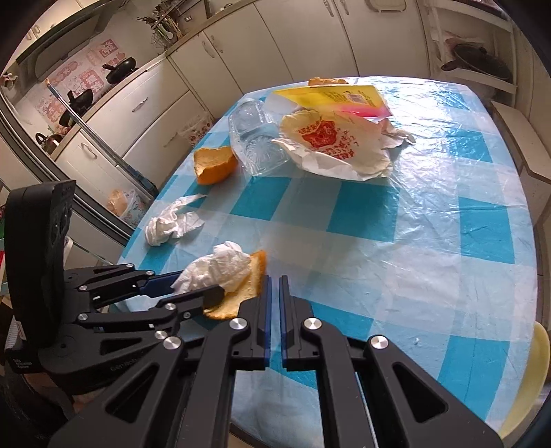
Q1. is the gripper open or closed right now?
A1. closed on something

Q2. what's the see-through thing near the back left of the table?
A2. a clear plastic bottle

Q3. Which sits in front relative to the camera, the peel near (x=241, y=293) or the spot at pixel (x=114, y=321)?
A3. The spot at pixel (x=114, y=321).

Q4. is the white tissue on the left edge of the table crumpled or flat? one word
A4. crumpled

